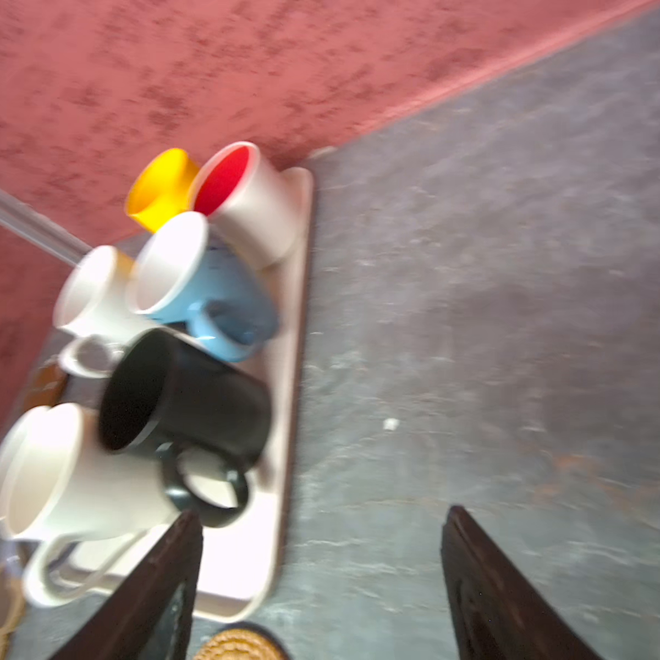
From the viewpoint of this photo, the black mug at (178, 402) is 22 centimeters away.
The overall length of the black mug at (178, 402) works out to 12 centimeters.
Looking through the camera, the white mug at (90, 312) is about 35 centimeters away.
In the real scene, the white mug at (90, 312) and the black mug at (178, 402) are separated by 19 centimeters, point to point.
